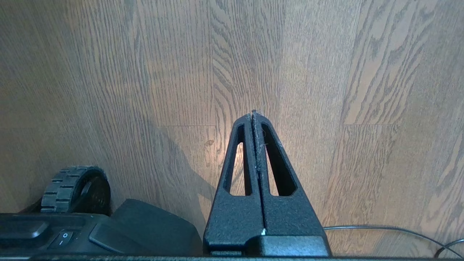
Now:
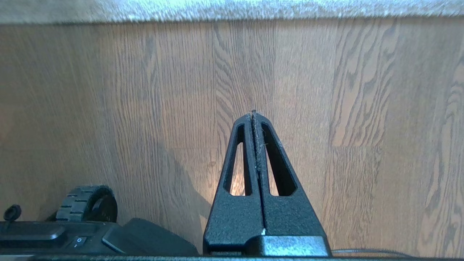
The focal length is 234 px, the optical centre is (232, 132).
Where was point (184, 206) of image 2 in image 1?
[181, 185]
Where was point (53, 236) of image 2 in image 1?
[35, 234]
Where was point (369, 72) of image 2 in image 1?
[398, 38]
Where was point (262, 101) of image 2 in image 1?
[267, 72]
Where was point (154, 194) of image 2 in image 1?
[148, 173]
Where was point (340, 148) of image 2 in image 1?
[353, 126]
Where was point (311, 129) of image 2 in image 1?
[322, 105]
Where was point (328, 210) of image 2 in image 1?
[333, 189]
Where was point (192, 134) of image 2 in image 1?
[186, 111]
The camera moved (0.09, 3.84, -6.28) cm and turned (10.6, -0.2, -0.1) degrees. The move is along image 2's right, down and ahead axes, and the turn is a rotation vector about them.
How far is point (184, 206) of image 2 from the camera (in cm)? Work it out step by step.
Same point in image 1: (181, 185)
Lens distortion: small
Without the rotation = (181, 185) rotated by (-10.6, 0.2, 0.1) degrees = (179, 233)
Disparity in y = 233 − 206 = 27 px
Pixels from centre = 233 − 132 = 101 px
Depth = (focal length × move down − pixels from centre × move ahead) ÷ disparity = (234 × 3.84 − 101 × (-6.28)) ÷ 27 = (898.56 − (-634.28)) ÷ 27 = 1532.84 ÷ 27 = 56.8 cm
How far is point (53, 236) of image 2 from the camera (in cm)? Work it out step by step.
Same point in image 1: (35, 234)
Lens distortion: small
Without the rotation = (35, 234) rotated by (-10.6, 0.2, 0.1) degrees = (15, 290)
Disparity in y = 290 − 236 = 54 px
Pixels from centre = 290 − 132 = 158 px
Depth = (focal length × move down − pixels from centre × move ahead) ÷ disparity = (234 × 3.84 − 158 × (-6.28)) ÷ 54 = (898.56 − (-992.24)) ÷ 54 = 1890.8 ÷ 54 = 35.0 cm
